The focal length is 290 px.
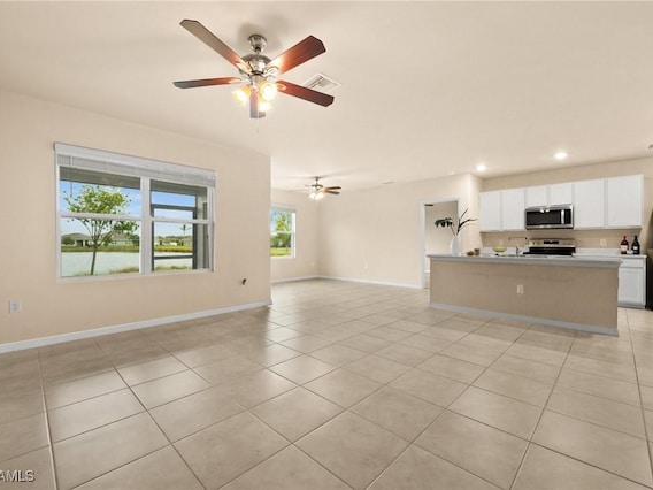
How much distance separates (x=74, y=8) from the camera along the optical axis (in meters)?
1.91

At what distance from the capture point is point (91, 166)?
3.46 m

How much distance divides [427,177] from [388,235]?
68.6 inches

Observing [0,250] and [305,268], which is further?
[305,268]

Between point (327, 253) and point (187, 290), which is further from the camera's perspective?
point (327, 253)

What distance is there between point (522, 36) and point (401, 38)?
890 mm

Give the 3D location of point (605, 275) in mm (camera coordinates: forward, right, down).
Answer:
(3623, 3389, 372)

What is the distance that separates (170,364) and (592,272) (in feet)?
16.2

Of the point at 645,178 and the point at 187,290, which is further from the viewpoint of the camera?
the point at 645,178

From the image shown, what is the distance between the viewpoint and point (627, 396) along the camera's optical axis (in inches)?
84.6

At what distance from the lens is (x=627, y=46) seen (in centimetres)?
230

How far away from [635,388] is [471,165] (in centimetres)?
439

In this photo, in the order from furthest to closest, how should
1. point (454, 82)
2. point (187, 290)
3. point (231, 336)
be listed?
point (187, 290)
point (231, 336)
point (454, 82)

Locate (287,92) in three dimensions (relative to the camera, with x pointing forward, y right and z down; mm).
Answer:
(2360, -311, -1223)

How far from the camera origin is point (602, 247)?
18.3ft

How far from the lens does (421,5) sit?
1.91 meters

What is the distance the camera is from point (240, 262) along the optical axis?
4900 millimetres

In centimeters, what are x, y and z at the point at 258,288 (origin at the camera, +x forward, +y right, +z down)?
(513, -120, 76)

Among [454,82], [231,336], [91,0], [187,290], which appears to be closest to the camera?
[91,0]

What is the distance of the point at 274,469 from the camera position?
1451mm

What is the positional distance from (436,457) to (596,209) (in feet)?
19.7

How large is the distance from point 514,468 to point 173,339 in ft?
10.8

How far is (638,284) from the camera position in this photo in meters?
4.93
